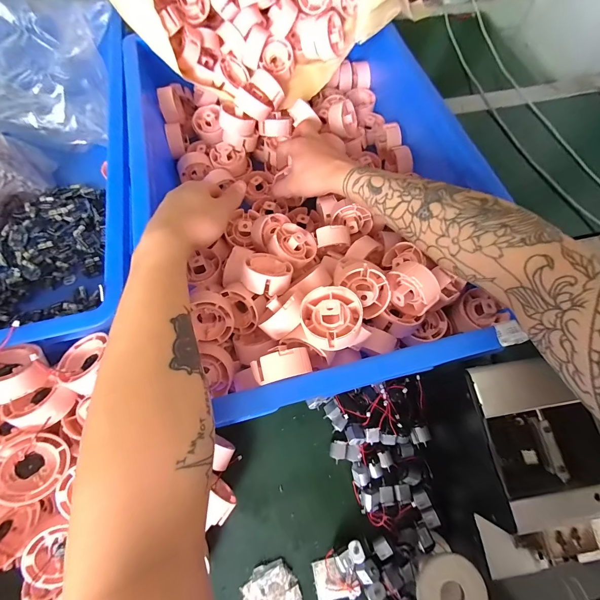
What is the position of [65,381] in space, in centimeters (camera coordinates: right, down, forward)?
(-21.1, 7.3, 27.7)

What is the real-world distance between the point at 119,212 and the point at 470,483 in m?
0.488

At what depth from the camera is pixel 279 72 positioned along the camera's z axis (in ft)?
1.586

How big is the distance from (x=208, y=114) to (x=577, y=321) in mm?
549

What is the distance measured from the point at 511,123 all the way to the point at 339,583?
2.692 feet

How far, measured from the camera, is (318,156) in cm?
38.0

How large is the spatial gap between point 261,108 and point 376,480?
53.2cm

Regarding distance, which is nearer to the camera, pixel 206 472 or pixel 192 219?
pixel 206 472

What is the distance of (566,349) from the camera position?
21.6 centimetres

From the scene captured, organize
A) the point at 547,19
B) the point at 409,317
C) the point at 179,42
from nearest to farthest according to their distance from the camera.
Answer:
1. the point at 409,317
2. the point at 179,42
3. the point at 547,19

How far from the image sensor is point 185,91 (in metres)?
0.539

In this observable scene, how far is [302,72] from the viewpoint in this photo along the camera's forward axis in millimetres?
508

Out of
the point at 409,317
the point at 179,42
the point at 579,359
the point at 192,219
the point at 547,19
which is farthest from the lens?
the point at 547,19

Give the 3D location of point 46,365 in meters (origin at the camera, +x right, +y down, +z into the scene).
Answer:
(-0.247, 0.064, 0.301)

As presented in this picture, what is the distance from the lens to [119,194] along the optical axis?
357 millimetres

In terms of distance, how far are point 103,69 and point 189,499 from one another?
0.600 meters

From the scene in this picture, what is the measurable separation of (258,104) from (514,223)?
0.388 m

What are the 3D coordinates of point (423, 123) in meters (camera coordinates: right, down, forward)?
(0.173, -0.247, 0.433)

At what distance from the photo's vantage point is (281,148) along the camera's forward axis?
44.2 cm

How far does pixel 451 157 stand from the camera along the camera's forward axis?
1.298ft

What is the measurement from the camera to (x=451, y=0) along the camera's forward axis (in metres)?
0.737

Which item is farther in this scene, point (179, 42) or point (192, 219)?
point (179, 42)
